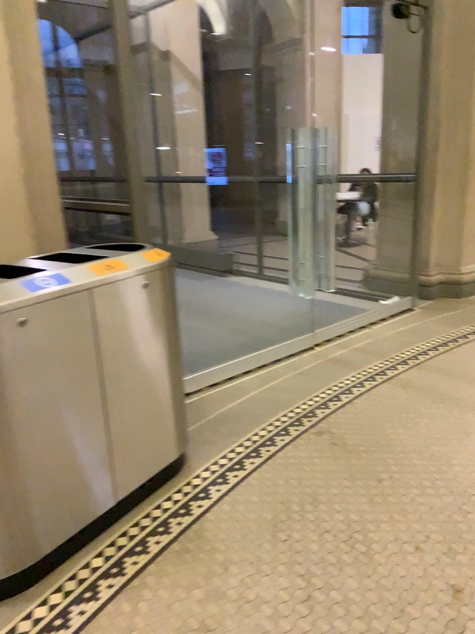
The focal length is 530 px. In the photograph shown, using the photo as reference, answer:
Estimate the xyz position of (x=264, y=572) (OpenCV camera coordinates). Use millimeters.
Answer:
(95, 884, 1773)

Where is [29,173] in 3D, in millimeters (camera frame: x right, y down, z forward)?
(-945, -624, 2400)

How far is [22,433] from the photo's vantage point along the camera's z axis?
1.66 metres

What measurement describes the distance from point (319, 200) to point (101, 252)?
82.1 inches

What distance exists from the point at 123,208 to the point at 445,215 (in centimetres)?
334

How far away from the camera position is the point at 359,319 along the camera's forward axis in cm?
432

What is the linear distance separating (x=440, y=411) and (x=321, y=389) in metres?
0.68

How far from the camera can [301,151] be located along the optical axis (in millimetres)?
3666

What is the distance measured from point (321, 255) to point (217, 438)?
179 cm

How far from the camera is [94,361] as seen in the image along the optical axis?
6.19 feet

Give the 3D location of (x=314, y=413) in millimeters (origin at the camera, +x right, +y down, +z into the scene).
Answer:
(423, 562, 2855)

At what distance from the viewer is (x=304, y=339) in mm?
3844

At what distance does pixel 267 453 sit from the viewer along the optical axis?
8.18 feet

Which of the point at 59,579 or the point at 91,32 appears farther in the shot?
the point at 91,32

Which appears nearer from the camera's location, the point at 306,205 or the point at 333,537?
the point at 333,537

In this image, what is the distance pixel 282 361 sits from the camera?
11.8 ft

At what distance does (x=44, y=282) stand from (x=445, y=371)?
253 cm

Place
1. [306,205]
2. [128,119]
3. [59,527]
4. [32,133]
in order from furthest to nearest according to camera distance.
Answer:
[306,205], [128,119], [32,133], [59,527]

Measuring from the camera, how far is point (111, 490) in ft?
6.74

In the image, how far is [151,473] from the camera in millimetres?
2250

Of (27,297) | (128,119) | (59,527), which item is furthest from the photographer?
(128,119)

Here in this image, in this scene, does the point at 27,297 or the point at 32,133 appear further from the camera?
the point at 32,133

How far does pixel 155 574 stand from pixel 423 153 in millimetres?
4281
